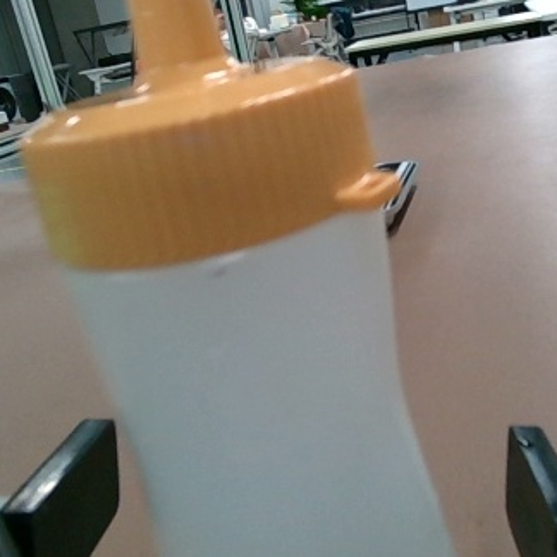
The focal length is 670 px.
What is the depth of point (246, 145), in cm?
8.2
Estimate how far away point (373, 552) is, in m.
0.11
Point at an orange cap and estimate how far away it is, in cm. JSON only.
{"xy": [222, 157], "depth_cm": 8.1}
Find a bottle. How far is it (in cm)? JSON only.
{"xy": [210, 200], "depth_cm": 8.2}
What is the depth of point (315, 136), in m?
0.09
